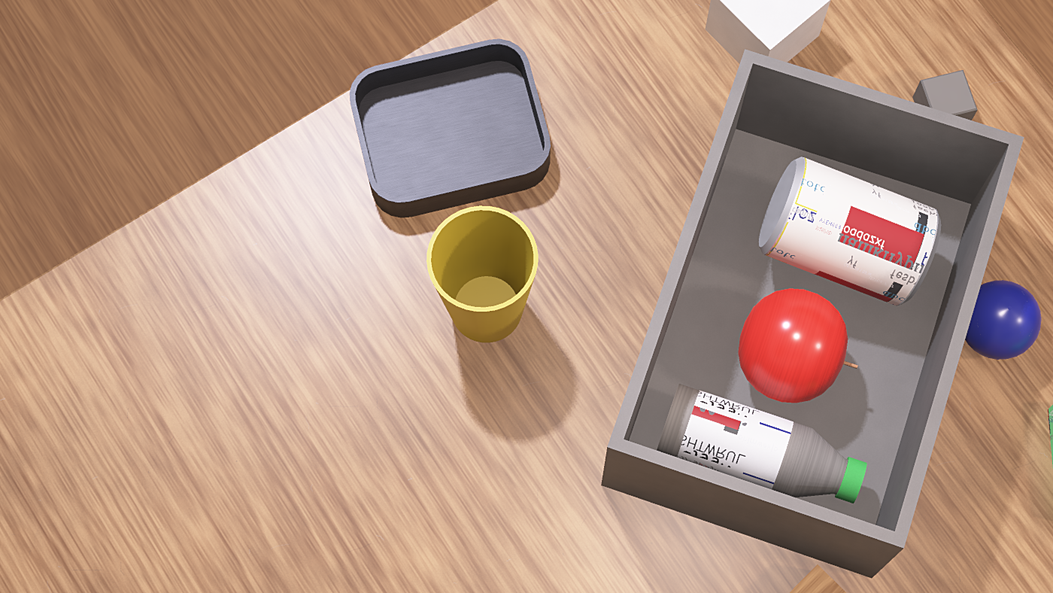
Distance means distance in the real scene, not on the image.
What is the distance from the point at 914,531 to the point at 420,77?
497mm

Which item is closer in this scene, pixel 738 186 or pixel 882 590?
pixel 882 590

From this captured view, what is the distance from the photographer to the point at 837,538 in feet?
4.05

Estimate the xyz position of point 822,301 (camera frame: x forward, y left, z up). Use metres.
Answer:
(1.303, -0.206, -0.003)

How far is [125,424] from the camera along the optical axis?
1349 mm

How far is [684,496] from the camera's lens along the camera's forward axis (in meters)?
1.27

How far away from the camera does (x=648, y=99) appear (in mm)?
1424

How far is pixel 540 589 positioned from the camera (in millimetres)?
1311

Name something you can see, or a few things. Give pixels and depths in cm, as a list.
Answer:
- bottle (757,447): 128.6 cm
- block (947,95): 138.7 cm

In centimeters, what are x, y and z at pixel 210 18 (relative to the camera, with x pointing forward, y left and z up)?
(220.0, 37.1, 32.6)

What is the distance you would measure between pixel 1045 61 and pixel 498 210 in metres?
1.12

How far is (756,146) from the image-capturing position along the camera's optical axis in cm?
140.9

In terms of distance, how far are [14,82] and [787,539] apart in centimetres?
124.7

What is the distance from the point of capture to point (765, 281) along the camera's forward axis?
1.38 m

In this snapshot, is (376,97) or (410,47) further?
(410,47)

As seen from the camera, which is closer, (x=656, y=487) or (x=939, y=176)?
(x=656, y=487)

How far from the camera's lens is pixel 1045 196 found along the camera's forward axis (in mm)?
1398

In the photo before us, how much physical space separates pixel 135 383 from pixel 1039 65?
1.25 metres
